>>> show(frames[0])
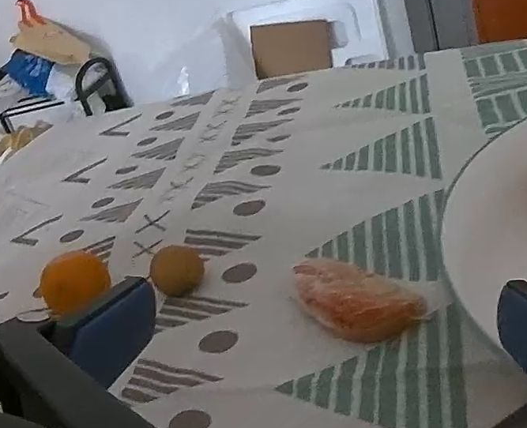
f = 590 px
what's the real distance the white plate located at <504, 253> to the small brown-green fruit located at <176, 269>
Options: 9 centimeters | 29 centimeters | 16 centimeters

16 centimeters

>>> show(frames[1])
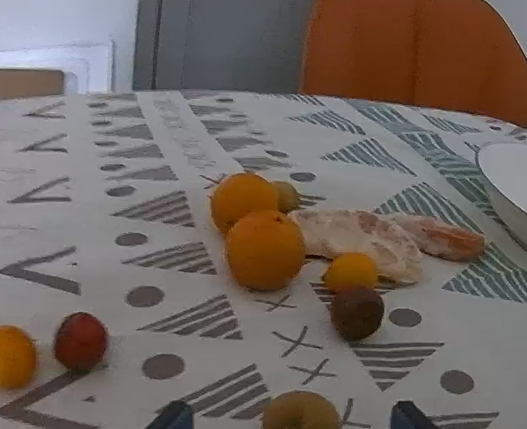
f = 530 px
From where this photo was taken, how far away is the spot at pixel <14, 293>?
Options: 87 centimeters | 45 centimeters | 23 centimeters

23 centimeters

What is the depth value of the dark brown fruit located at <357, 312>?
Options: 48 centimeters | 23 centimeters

23 centimeters

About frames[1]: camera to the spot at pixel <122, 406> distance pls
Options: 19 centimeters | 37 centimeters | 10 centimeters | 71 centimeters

19 centimeters

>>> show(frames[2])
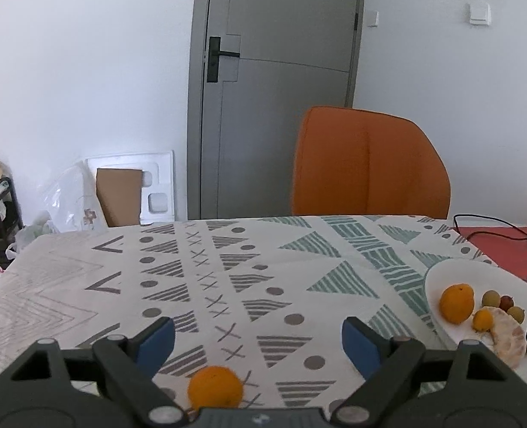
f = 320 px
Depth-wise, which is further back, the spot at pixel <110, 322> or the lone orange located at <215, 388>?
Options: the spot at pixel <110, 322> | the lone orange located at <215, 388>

the spot at pixel <110, 322>

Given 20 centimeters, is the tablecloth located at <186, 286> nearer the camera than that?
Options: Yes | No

No

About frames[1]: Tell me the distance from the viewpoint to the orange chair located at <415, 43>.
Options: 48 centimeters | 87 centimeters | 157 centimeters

87 centimeters

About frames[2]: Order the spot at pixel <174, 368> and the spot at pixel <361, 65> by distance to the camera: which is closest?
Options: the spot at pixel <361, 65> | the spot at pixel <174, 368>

the spot at pixel <174, 368>

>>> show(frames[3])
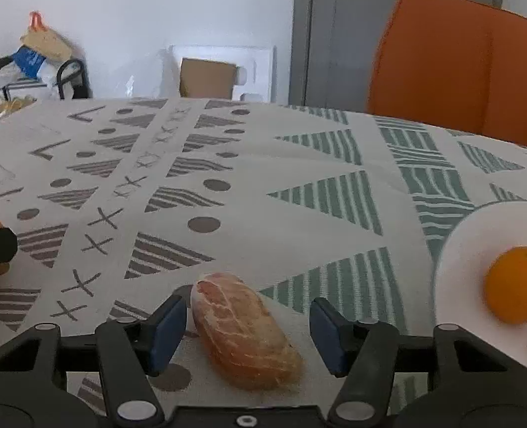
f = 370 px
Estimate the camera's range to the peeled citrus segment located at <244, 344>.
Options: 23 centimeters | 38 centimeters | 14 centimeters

14 centimeters

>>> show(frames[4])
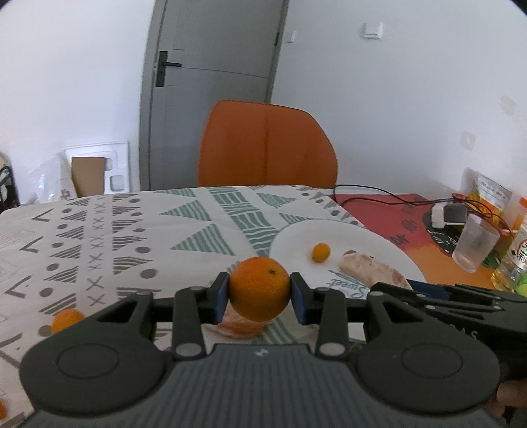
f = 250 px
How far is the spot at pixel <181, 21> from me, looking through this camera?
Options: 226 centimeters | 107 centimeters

107 centimeters

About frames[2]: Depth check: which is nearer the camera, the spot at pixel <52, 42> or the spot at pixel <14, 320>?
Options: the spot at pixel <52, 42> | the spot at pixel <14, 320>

the spot at pixel <14, 320>

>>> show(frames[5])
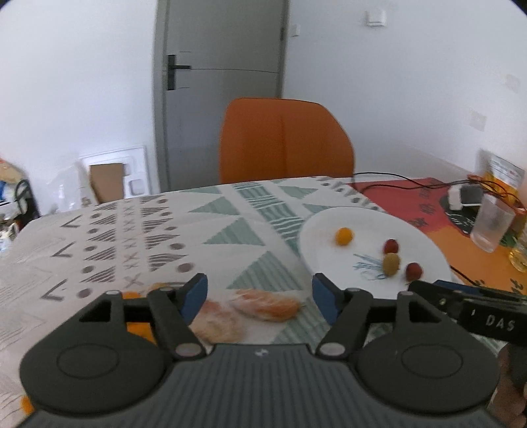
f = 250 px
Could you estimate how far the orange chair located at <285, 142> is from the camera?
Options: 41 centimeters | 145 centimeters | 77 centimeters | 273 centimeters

77 centimeters

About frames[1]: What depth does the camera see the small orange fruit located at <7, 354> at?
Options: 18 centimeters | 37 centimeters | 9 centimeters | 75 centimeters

18 centimeters

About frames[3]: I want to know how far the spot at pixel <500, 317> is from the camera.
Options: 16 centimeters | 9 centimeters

16 centimeters

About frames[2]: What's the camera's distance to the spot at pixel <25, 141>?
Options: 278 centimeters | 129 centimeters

129 centimeters

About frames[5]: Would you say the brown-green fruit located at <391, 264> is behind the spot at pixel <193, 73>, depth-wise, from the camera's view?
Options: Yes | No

No

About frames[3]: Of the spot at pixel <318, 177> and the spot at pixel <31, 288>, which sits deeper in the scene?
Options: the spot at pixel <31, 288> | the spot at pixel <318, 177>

the spot at pixel <318, 177>

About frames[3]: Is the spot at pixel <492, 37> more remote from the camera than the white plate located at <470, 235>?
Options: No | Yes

Yes

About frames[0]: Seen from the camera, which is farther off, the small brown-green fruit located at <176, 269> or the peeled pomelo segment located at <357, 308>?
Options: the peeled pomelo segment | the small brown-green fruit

the small brown-green fruit

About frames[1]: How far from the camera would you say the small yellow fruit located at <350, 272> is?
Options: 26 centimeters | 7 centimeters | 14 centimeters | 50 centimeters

26 centimeters

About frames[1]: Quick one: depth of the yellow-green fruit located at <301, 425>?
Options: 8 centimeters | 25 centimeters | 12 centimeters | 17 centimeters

17 centimeters

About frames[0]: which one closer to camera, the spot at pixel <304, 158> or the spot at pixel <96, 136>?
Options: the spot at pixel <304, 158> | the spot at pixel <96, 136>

the spot at pixel <304, 158>

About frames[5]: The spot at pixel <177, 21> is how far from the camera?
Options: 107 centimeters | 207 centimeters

107 centimeters

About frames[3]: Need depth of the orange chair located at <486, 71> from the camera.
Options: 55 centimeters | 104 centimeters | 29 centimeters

55 centimeters

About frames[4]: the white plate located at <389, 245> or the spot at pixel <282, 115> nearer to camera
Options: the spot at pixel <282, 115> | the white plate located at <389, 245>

the white plate located at <389, 245>

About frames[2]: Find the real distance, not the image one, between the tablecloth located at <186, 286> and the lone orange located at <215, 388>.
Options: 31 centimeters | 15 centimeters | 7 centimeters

15 centimeters

